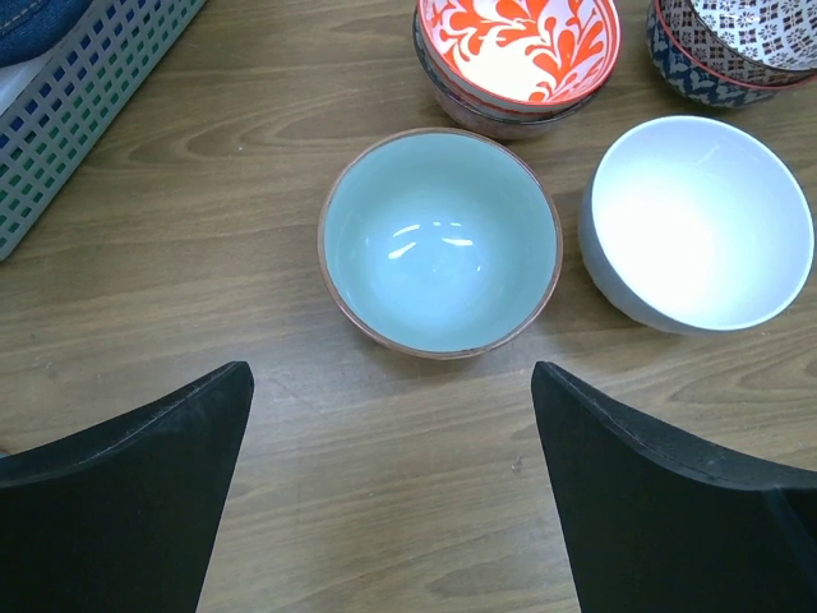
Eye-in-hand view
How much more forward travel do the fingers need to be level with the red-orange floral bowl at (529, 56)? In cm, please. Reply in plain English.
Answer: The axial distance from the jaws to the red-orange floral bowl at (529, 56) is 24.4 cm.
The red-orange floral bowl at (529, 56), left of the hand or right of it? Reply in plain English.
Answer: Relative to my fingers, the red-orange floral bowl at (529, 56) is on my right.
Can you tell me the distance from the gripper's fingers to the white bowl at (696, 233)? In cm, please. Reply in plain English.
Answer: The distance from the fingertips to the white bowl at (696, 233) is 23.2 cm.
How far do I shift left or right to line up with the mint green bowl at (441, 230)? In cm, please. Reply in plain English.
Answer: The TCP must translate sideways to align with the mint green bowl at (441, 230), by 2.3 cm right.
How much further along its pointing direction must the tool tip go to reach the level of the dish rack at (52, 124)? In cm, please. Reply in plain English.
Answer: Ignoring sideways offset, the dish rack at (52, 124) is ahead of the fingertips along the gripper's axis by 15.6 cm.
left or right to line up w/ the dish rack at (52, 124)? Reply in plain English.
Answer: From the hand's current position, the dish rack at (52, 124) is to the left.
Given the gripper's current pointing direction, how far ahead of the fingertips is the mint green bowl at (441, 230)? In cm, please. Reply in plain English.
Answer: The along-axis distance from the fingertips to the mint green bowl at (441, 230) works out to 13.5 cm.
